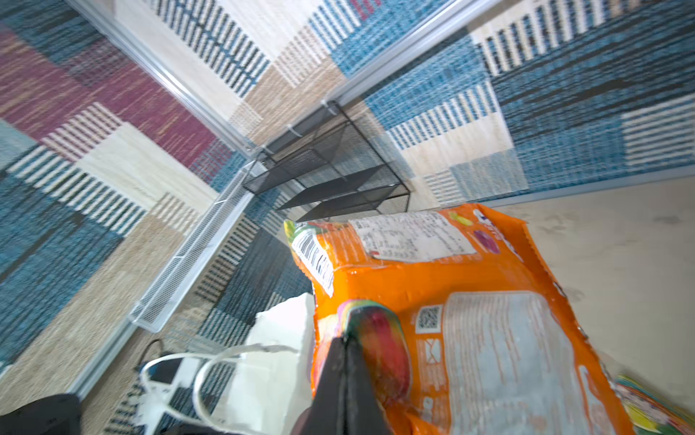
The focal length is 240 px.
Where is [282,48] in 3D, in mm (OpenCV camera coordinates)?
(-120, -307, 483)

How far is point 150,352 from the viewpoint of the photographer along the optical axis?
0.567 metres

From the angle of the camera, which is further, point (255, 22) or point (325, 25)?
point (255, 22)

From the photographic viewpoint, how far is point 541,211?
47.7cm

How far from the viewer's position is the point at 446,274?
0.364 ft

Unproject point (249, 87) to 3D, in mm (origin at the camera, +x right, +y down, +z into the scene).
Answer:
(-228, -287, 590)

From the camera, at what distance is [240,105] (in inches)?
25.57

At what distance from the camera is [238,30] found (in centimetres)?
48.5

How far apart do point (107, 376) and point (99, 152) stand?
1.492 ft

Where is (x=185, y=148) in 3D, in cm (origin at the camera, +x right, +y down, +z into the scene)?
(-43.5, -17.0, 67.1)

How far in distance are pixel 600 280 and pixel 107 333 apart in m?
0.915

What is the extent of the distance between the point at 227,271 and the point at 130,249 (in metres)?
0.226

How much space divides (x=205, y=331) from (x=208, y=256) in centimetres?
20.8

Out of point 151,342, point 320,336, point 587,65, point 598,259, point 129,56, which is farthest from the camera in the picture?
point 129,56

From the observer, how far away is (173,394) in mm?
314

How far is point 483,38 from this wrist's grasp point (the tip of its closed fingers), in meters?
0.460

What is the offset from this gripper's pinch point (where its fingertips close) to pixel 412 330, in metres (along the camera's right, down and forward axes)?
(0.028, -0.008, 0.002)

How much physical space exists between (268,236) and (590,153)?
2.619 ft

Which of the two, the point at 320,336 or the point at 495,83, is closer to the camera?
the point at 320,336

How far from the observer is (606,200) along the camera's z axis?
41.6cm

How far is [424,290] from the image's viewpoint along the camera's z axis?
105mm

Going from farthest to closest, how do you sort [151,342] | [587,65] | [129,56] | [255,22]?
[129,56]
[151,342]
[255,22]
[587,65]

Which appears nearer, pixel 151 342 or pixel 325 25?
pixel 325 25

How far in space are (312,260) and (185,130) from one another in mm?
741

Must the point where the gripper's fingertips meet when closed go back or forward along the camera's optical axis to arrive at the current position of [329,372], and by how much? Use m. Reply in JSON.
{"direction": "back", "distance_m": 0.020}

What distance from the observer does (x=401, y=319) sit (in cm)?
9.7

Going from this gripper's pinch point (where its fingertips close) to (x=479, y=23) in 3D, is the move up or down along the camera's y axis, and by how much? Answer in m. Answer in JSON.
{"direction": "up", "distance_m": 0.313}
